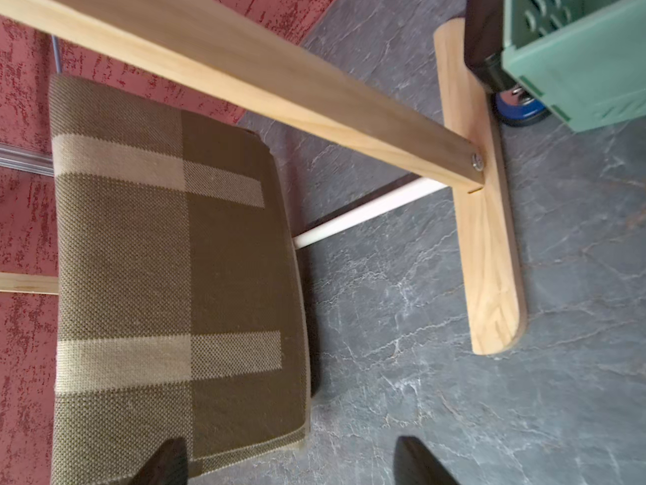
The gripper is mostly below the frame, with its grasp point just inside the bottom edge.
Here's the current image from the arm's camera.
### Which vertical adjustment, up or down in the camera picture, aims the jaws straight at the rack at (226, 74)?
Up.

### The rack at (226, 74) — how far ahead of the fingertips along the approach axis?
7 centimetres.

### In which direction and by how much should the end effector translate sideways to align with the scarf at (175, 284)?
8 centimetres left.

### Range to the scarf at (175, 284)?
25 centimetres.

